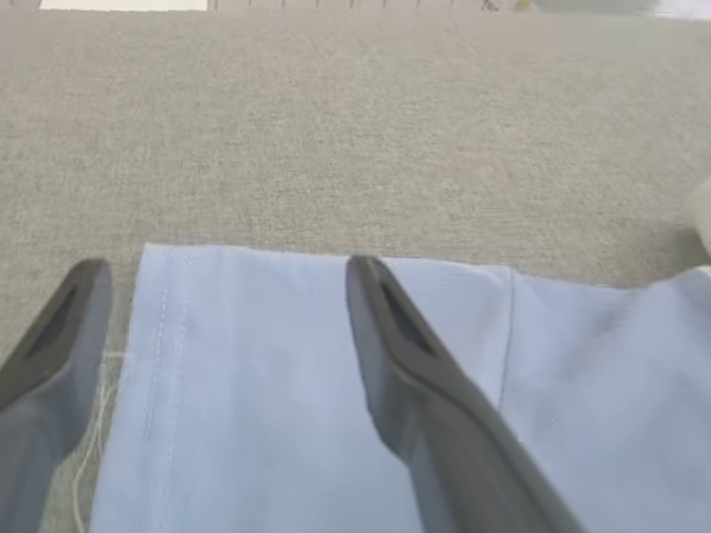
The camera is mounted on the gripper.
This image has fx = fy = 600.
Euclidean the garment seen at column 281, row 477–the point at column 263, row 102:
176 mm
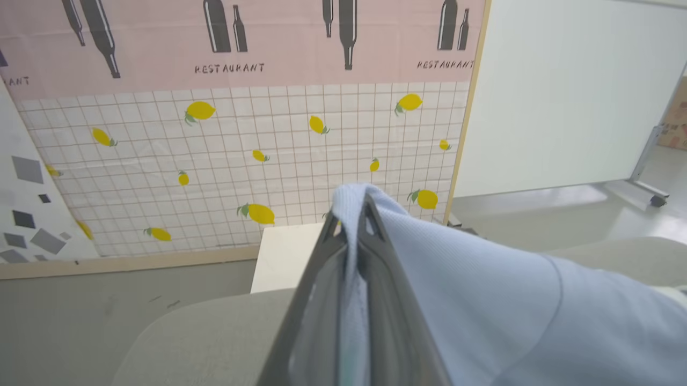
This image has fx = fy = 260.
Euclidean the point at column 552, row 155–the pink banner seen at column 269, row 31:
1294 mm
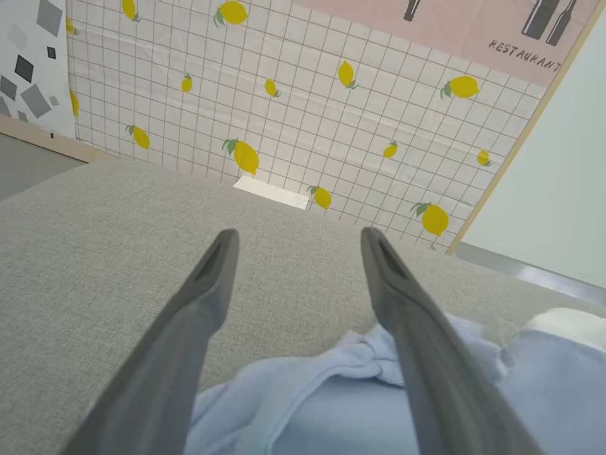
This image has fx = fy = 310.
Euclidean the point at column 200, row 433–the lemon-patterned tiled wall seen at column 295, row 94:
790 mm
